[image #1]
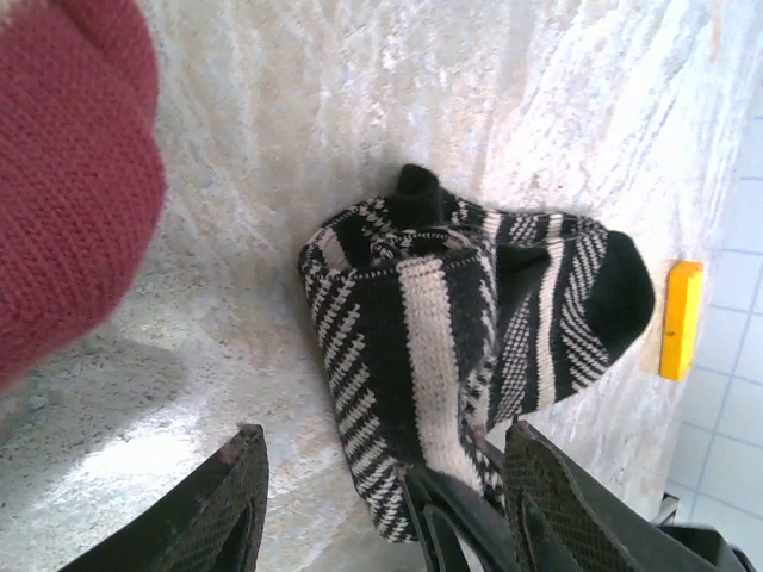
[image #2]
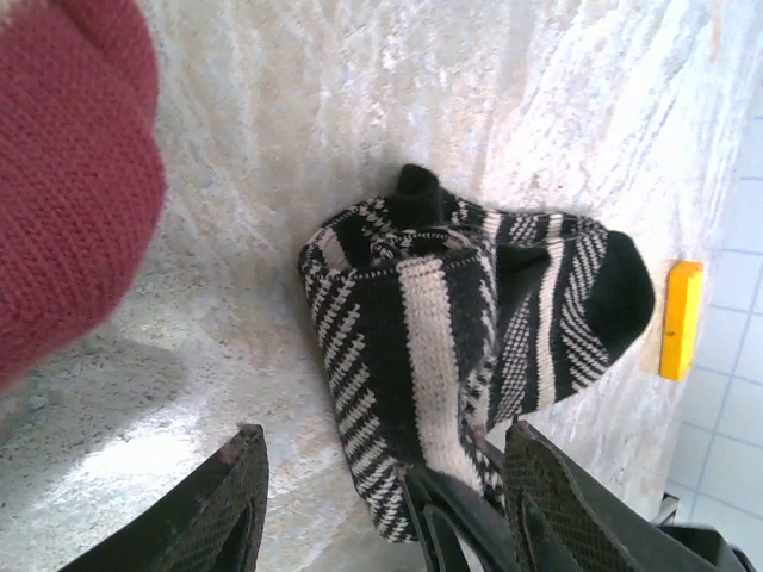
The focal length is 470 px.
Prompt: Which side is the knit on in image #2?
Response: Left.

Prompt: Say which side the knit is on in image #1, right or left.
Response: Left.

